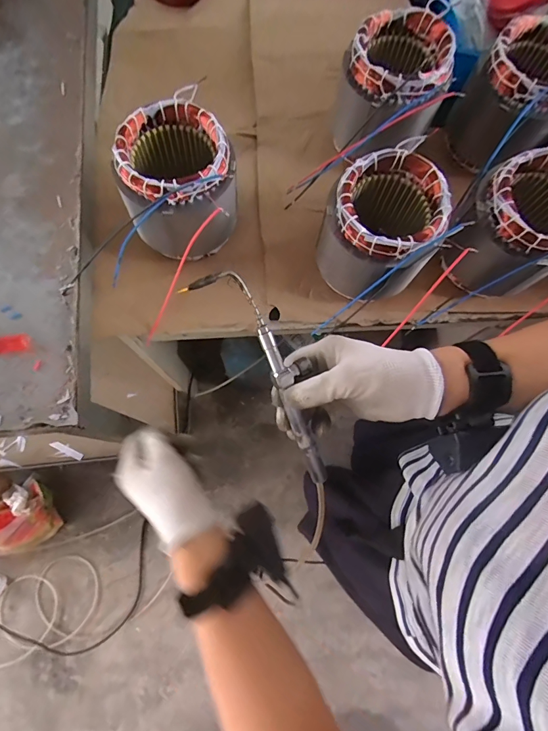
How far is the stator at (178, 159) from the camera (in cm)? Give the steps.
Opposite edges: (175, 94), (175, 260)
True size ≈ 23.0 cm
Size in pixels = 260 − 94 = 166 px
Focal length ≈ 390 px
Distance from the camera = focal length × true size / size in pixels = 390 × 23.0 / 166 = 54.0 cm
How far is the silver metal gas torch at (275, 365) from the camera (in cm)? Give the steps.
Opposite edges: (187, 285), (326, 478)
True size ≈ 18.7 cm
Size in pixels = √((326 − 187)² + (478 − 285)²) = 238 px
Distance from the camera = focal length × true size / size in pixels = 390 × 18.7 / 238 = 30.6 cm
